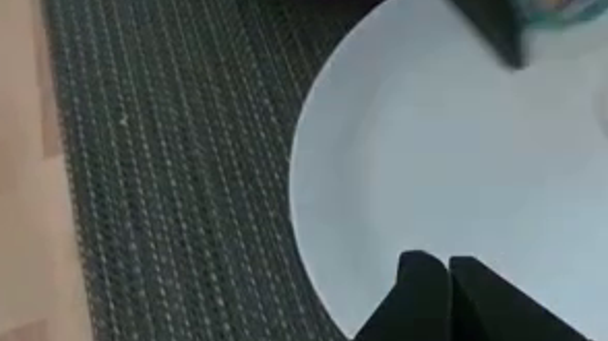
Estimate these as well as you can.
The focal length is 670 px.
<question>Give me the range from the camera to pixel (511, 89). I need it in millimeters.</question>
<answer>270 mm.</answer>
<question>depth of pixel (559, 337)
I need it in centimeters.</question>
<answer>7.2 cm.</answer>
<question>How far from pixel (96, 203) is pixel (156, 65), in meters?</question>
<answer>0.072 m.</answer>
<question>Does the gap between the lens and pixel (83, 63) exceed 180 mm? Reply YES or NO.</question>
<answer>YES.</answer>
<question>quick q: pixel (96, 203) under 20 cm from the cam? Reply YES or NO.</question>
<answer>NO.</answer>
